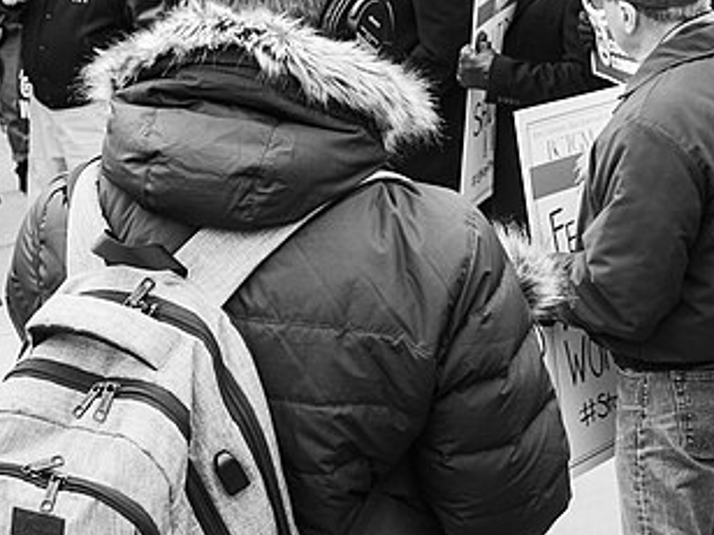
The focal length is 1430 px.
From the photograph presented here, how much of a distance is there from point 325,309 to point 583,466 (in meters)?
1.64

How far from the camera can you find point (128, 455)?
1.94 metres

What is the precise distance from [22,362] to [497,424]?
75cm

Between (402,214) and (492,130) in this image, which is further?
(492,130)

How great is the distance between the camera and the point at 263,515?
211 cm

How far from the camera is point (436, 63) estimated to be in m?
6.16

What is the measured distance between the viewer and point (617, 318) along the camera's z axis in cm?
320

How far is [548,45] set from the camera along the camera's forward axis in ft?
18.1

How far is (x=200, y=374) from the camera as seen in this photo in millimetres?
2025

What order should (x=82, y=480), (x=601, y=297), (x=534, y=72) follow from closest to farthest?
(x=82, y=480) < (x=601, y=297) < (x=534, y=72)

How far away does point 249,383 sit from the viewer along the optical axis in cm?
210

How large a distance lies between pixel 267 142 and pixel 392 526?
684mm

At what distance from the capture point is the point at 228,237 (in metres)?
2.18

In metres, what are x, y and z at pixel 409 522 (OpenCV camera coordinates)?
(0.08, 0.42, 2.41)

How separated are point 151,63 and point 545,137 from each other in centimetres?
166

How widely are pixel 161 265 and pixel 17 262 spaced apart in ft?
1.74

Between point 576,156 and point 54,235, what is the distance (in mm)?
1836

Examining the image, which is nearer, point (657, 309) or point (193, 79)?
point (193, 79)

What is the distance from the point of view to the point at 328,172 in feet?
7.07

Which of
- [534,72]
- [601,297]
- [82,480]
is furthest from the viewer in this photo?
[534,72]

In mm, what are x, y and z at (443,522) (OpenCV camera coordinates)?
(138, 416, 2407)

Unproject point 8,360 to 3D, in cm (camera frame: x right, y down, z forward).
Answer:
(-171, 46, 692)

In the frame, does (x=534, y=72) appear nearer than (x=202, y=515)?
No
